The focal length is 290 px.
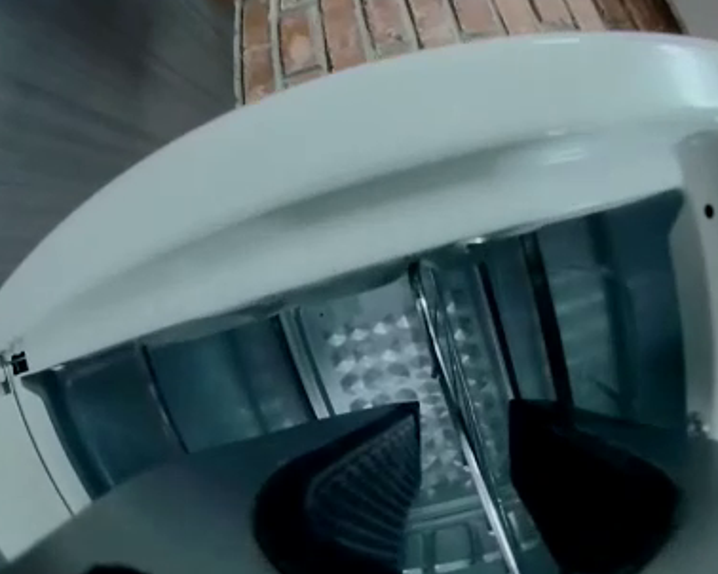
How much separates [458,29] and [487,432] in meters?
0.477

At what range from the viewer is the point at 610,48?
0.089 ft

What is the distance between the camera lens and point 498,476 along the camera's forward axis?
0.261 m

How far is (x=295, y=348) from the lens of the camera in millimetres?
313

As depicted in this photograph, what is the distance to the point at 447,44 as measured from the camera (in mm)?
275

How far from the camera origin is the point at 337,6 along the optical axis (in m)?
0.300

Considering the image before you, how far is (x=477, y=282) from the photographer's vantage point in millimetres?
224

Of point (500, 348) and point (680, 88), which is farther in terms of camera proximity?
point (500, 348)

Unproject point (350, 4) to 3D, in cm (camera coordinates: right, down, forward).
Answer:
(-4.3, -37.0, 29.5)

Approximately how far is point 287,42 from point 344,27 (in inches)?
3.06

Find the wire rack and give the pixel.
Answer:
(454, 350)

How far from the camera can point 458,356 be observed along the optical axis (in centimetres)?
23.7

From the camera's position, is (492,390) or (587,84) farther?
(492,390)

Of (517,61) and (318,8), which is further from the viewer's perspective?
(318,8)

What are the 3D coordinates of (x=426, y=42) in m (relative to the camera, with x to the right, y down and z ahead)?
(0.061, -0.302, 0.280)

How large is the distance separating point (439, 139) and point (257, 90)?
1.310 ft

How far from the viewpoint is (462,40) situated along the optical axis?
0.883ft

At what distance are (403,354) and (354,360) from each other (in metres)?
0.052
